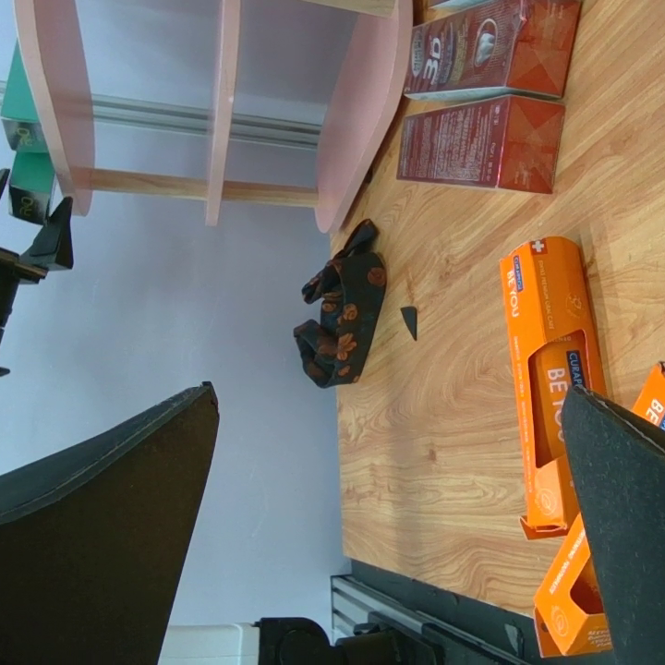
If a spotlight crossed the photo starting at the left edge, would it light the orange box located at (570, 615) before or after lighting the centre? After
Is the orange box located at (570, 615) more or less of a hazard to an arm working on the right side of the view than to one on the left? More
